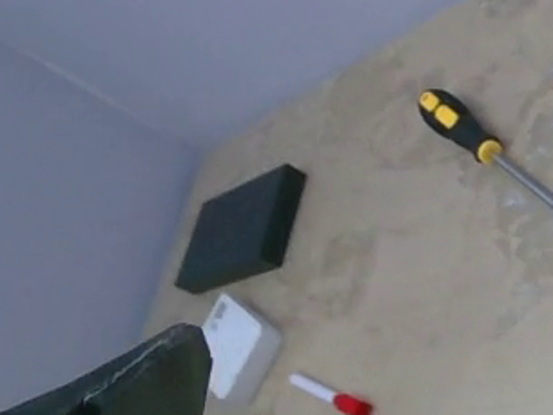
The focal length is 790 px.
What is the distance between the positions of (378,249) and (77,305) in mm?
422

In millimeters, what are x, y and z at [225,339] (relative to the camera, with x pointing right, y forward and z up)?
(-40, 700, -114)

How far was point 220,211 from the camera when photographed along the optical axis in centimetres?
82.5

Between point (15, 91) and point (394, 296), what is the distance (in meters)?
0.558

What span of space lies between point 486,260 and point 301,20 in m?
0.366

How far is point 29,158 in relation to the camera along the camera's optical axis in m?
0.931

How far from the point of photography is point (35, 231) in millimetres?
911

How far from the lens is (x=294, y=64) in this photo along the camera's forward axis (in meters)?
0.839

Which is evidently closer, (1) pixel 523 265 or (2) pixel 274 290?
(1) pixel 523 265

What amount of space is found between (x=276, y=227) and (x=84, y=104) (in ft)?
1.186

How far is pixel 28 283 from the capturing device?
0.892 meters

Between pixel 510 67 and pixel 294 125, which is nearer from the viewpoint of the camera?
pixel 510 67

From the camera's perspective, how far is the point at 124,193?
98.1 cm

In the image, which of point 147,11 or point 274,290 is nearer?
point 274,290

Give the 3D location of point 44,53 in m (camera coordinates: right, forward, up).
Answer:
(-0.249, 0.951, 0.171)

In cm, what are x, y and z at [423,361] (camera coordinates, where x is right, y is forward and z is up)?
(9.6, 50.9, -10.1)

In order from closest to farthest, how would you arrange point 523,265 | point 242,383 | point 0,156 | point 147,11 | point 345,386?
point 523,265 → point 345,386 → point 242,383 → point 147,11 → point 0,156

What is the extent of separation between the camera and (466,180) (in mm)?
557

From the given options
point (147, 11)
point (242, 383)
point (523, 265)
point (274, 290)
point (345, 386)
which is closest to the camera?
point (523, 265)

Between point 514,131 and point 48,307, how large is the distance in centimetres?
56.0

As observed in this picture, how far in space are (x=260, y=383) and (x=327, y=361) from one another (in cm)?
8.4

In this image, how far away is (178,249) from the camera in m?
0.950

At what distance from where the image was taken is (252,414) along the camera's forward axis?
2.132ft
